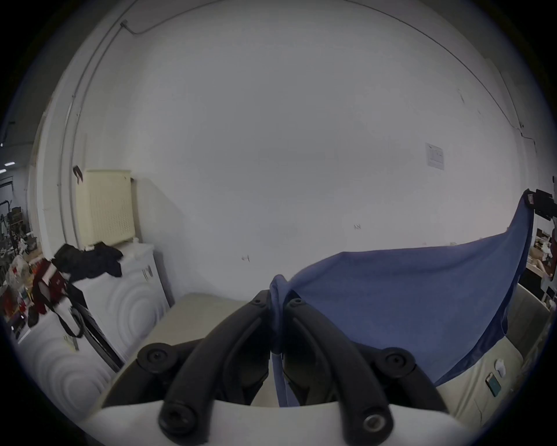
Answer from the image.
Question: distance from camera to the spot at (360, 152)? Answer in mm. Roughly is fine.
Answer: 788 mm

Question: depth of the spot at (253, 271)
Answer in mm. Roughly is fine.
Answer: 952 mm

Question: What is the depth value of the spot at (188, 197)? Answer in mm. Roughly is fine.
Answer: 870 mm

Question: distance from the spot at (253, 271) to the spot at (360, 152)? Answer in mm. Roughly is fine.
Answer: 929 mm

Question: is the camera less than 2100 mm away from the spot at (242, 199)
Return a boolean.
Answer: true

